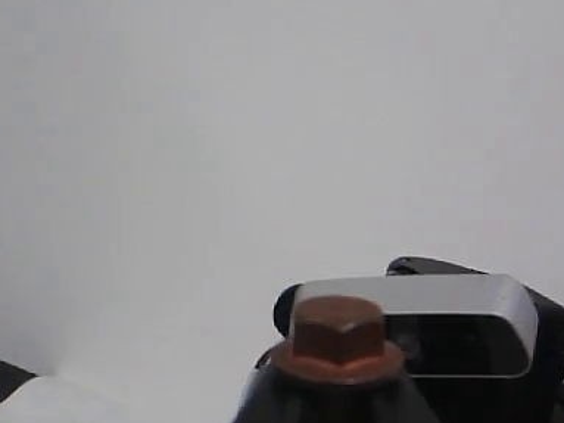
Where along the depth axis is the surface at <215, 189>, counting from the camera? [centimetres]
76.6
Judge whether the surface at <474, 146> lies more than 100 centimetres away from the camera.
No.
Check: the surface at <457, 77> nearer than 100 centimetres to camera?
Yes.
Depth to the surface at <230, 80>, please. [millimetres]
737
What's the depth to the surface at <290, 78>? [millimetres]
716
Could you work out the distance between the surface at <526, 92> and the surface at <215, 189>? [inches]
12.8
